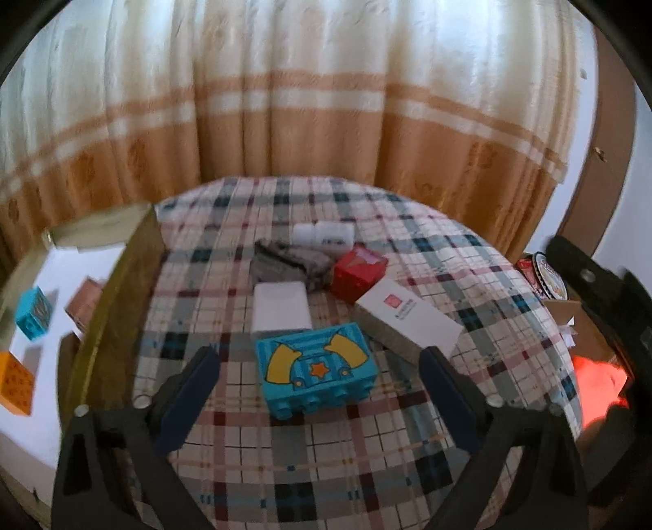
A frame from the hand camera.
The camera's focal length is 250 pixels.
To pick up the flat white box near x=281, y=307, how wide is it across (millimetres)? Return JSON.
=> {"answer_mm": 37}
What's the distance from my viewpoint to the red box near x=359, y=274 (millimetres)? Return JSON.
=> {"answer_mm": 185}
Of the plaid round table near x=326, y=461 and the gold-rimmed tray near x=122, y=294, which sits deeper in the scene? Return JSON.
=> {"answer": "gold-rimmed tray"}
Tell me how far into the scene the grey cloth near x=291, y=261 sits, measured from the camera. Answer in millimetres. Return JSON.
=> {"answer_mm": 187}
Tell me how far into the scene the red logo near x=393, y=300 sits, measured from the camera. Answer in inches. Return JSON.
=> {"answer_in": 6.8}
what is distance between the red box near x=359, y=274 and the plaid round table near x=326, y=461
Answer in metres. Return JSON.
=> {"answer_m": 0.131}
